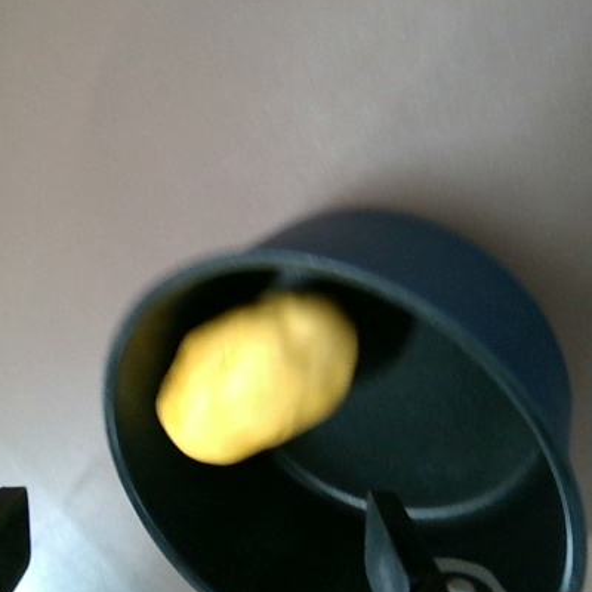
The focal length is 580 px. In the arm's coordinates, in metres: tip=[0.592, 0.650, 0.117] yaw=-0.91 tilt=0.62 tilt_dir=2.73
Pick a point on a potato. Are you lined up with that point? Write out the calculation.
Potato: pixel (259, 375)
Spot straight below the gripper: (299, 397)
Gap right in the picture: about -0.013 m
Gap up in the picture: about 0.009 m
Picture right, in the arm's axes = (cos(yaw), sin(yaw)) = (cos(-0.91), sin(-0.91)) = (0.614, -0.790)
Picture up, in the arm's axes = (-sin(yaw), cos(yaw)) = (0.790, 0.614)
Move = gap right * picture right + gap up * picture up = -0.013 * (0.614, -0.790) + 0.009 * (0.790, 0.614) = (-0.001, 0.016) m
New position = tip + move = (0.592, 0.650) + (-0.001, 0.016) = (0.591, 0.666) m
Length of the move = sqrt((-0.001)^2 + 0.016^2) = 0.016 m
Lined up (within 0.02 m)? 0.016 < 0.02, so yes
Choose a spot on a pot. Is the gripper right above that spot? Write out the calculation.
Pot: pixel (474, 382)
Spot straight below the gripper: (299, 397)
Gap right in the picture: about 0.053 m
Gap up in the picture: about -0.006 m (measured parallel to the ground, though from here the point appears above the landing spot)
Picture right, in the arm's axes = (cos(yaw), sin(yaw)) = (cos(-0.91), sin(-0.91)) = (0.614, -0.790)
Picture up, in the arm's axes = (-sin(yaw), cos(yaw)) = (0.790, 0.614)
Move = gap right * picture right + gap up * picture up = 0.053 * (0.614, -0.790) + (-0.006) * (0.790, 0.614) = (0.028, -0.046) m
New position = tip + move = (0.592, 0.650) + (0.028, -0.046) = (0.620, 0.604) m
Length of the move = sqrt(0.028^2 + (-0.046)^2) = 0.054 m
Lined up (within 0.02 m)? 0.054 >= 0.02, so no
